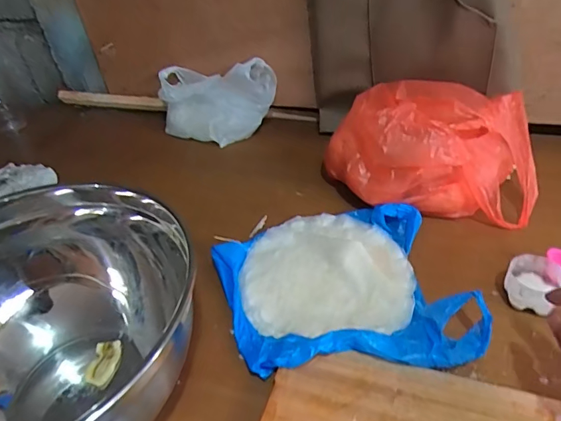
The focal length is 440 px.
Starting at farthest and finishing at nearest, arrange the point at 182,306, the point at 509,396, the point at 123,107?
the point at 123,107
the point at 509,396
the point at 182,306

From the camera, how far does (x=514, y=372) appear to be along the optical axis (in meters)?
0.447

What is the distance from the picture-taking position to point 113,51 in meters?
0.912

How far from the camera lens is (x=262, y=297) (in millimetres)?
536

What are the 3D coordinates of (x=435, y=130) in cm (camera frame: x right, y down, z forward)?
(18.5, -9.6, 53.4)

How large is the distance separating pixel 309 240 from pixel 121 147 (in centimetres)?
60.5

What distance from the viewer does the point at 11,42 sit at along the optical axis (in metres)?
1.105

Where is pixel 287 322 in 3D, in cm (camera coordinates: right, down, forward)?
(0.8, 12.7, 50.5)

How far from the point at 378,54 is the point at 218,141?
0.321 meters

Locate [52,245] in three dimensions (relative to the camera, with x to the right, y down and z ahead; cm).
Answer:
(-26.6, 4.1, 51.8)

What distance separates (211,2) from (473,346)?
2.355 feet

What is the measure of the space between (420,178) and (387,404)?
280 mm

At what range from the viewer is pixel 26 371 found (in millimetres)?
489

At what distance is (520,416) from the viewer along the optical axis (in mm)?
391

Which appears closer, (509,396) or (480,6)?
(509,396)

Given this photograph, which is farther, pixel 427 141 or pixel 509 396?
pixel 427 141

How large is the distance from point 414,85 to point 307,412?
484mm

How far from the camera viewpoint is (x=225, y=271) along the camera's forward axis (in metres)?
0.560

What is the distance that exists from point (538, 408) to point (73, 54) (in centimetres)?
105.1

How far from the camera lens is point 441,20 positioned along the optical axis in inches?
25.00

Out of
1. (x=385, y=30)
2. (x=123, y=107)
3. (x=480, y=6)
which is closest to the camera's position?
(x=480, y=6)

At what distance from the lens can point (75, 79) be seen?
3.332ft

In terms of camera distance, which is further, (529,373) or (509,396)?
(529,373)
